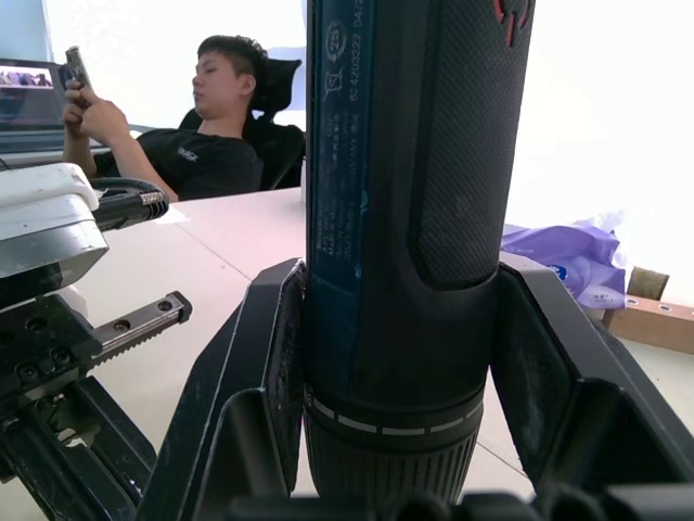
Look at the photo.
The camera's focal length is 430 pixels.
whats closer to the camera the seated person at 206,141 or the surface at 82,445 The surface at 82,445.
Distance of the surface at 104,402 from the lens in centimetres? 13.6 cm.
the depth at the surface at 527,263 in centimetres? 8.2 cm.
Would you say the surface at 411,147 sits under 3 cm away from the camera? No.
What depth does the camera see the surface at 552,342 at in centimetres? 6.2 cm.
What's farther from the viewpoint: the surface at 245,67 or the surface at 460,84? The surface at 245,67.
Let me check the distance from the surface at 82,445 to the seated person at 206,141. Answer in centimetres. 97.2 cm.
